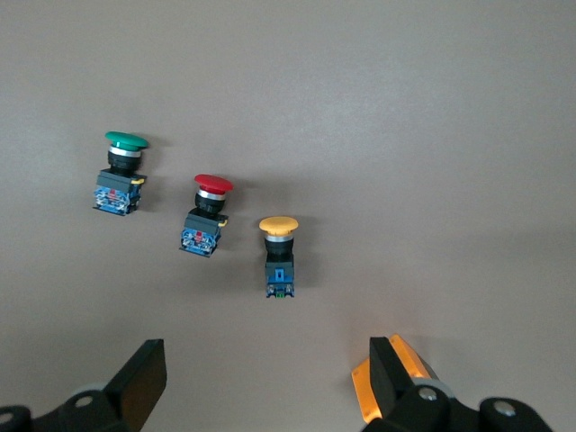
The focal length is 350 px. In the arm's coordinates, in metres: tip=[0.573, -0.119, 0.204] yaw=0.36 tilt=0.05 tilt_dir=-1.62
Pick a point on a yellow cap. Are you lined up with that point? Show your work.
Yellow cap: at (279, 225)
Where the gripper would land: (281, 247)
Error right in the image ≈ -0.001 m
Error up in the image ≈ 0.022 m
Image right, in the arm's axes = (cos(yaw), sin(yaw)) = (cos(0.36), sin(0.36)) = (0.936, 0.352)
Image up, in the arm's axes = (-sin(yaw), cos(yaw)) = (-0.352, 0.936)
Move = error right · image right + error up · image up = -0.001 · (0.936, 0.352) + 0.022 · (-0.352, 0.936) = (-0.009, 0.020) m
New position = tip + move = (0.573, -0.119) + (-0.009, 0.020) = (0.564, -0.099) m
Length of the move = √((-0.009)² + 0.020²) = 0.022 m
Lined up (within 0.02 m)? 0.022 ≥ 0.02, so no
